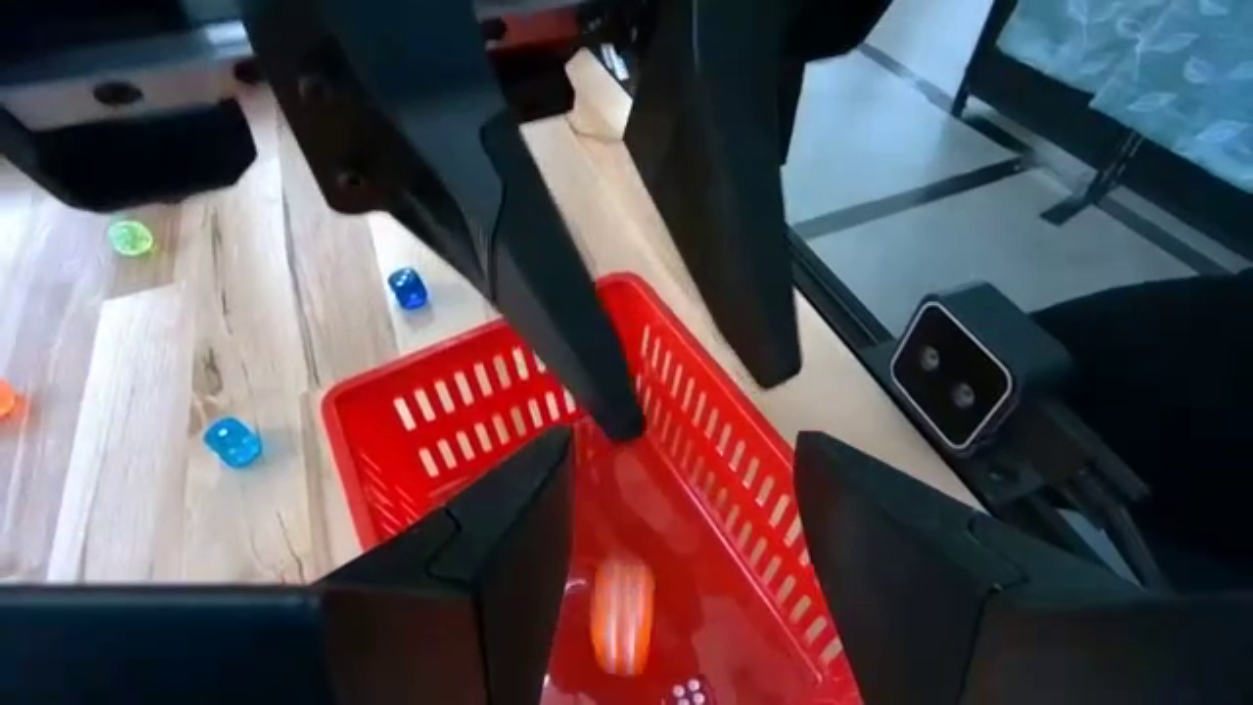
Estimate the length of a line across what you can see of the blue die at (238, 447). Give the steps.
Physical size ≈ 2.0 cm
Edge pixels: (215, 423), (252, 461)
Size in pixels = sqrt((252 - 215)^2 + (461 - 423)^2) = 53 px
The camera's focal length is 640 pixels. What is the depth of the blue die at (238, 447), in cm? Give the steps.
Distance from the camera = focal length * physical size / size in pixels = 640 * 2.0 / 53 = 24.2 cm
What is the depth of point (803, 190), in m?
1.798
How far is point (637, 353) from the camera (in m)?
0.238
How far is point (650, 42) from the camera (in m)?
0.122
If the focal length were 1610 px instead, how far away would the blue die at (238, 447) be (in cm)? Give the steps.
Distance from the camera = focal length * physical size / size in pixels = 1610 * 2.0 / 53 = 60.8 cm
